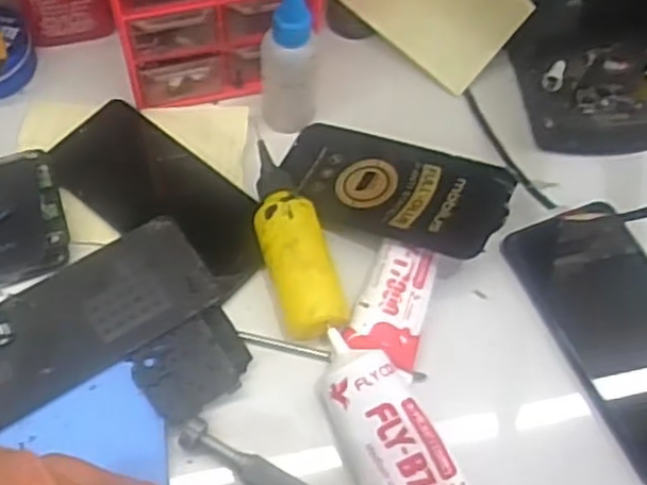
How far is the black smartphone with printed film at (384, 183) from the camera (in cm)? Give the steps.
Edges: (281, 161), (506, 219)
Actual size ~ 14.2 cm
Apparent size = sqrt((506 - 281)**2 + (219 - 161)**2) = 232 px
Focal length ~ 750 px
Distance from the camera = focal length * actual size / apparent size = 750 * 14.2 / 232 = 45.9 cm
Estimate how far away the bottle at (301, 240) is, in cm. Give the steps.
Edges: (258, 138), (324, 337)
Actual size ~ 12.2 cm
Apparent size = sqrt((324 - 258)**2 + (337 - 138)**2) = 210 px
Distance from the camera = focal length * actual size / apparent size = 750 * 12.2 / 210 = 43.6 cm
